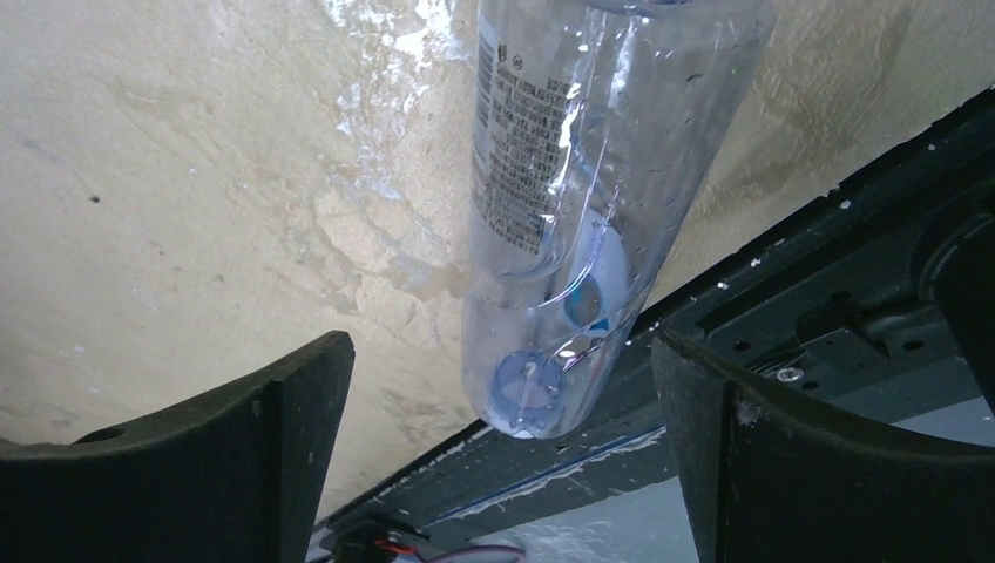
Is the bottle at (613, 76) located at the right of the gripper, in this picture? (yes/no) Yes
